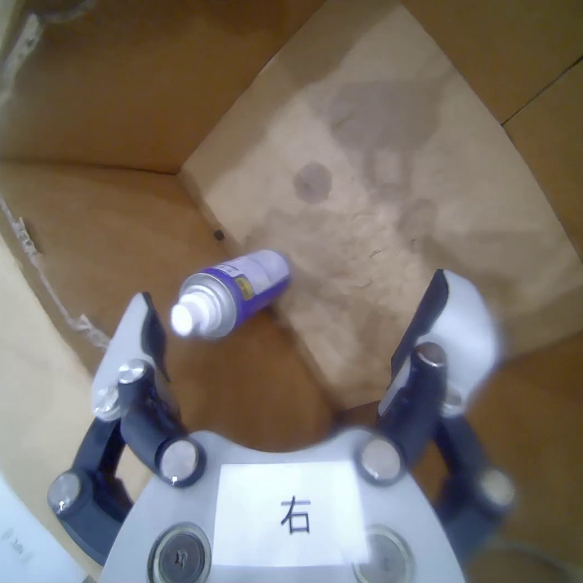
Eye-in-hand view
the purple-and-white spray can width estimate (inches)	1.7
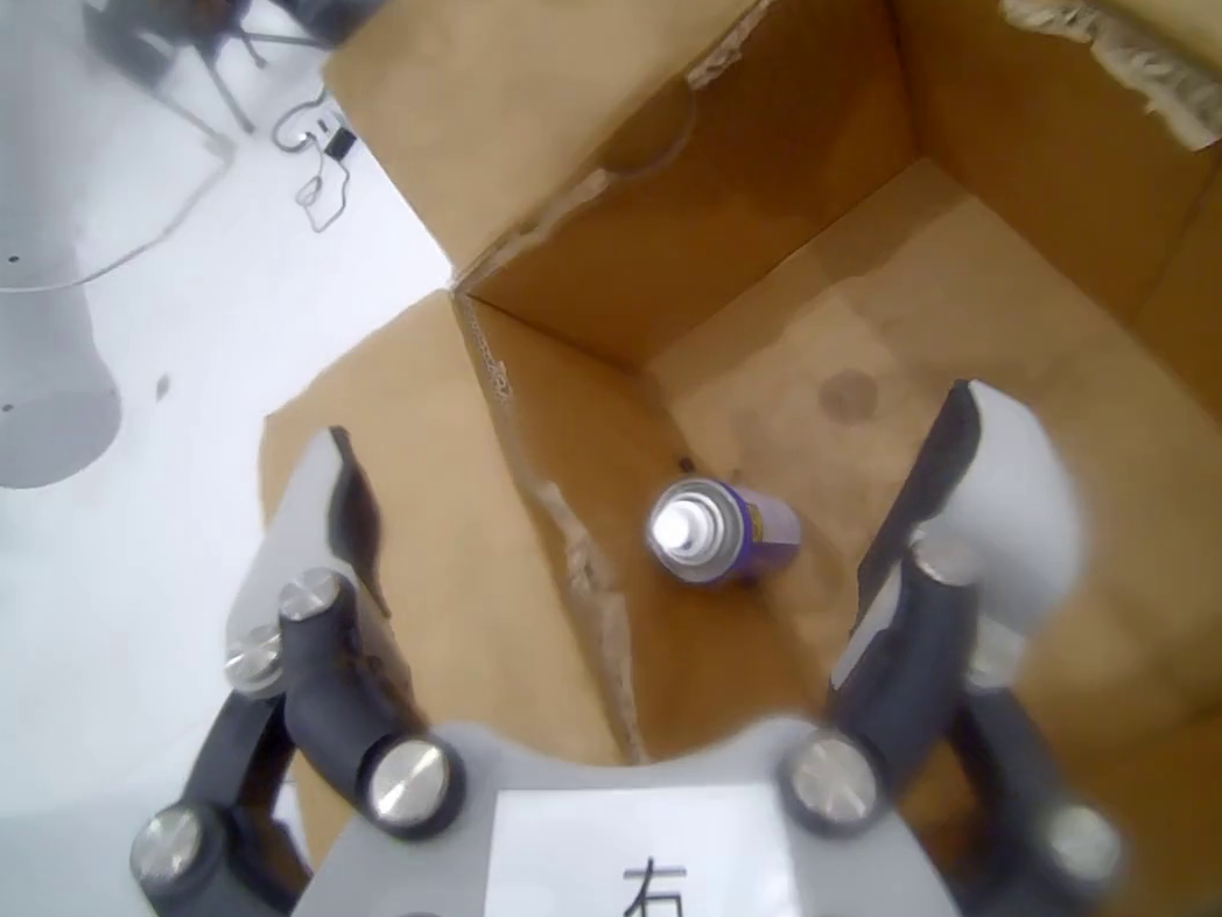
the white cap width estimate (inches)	1.0
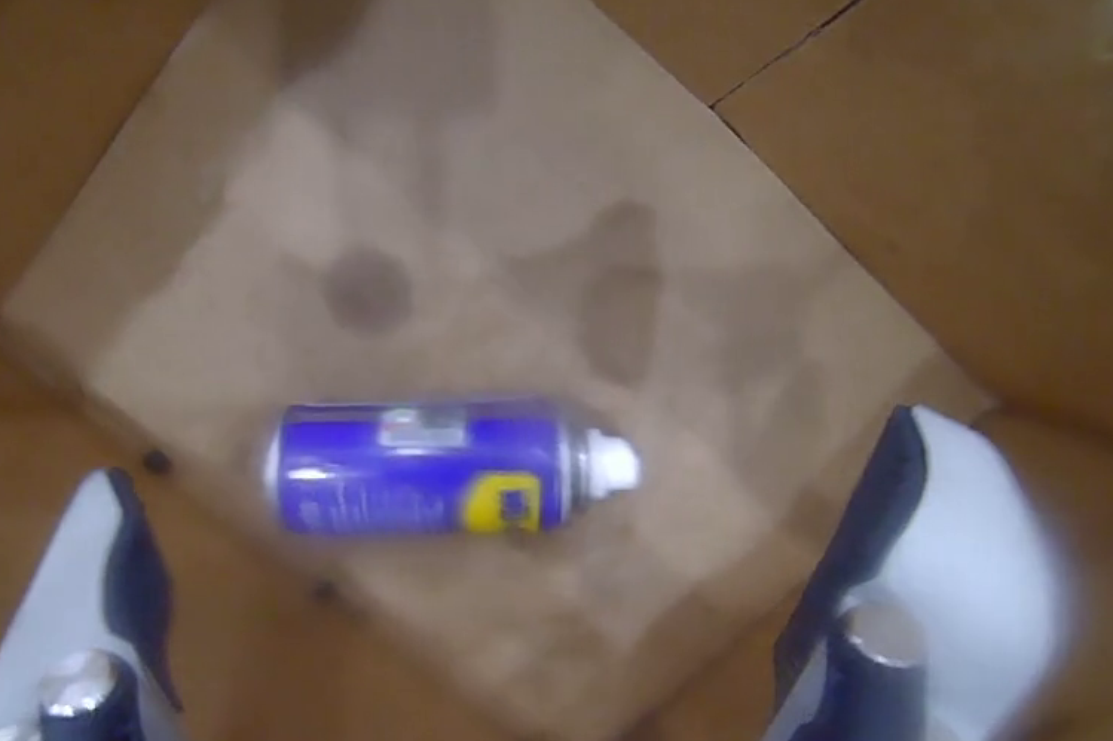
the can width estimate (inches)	1.7
